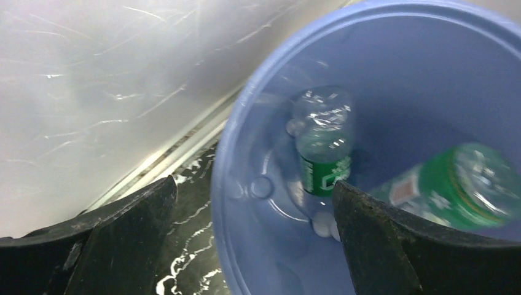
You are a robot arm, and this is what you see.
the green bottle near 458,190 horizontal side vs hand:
right
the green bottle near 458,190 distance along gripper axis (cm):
2.0
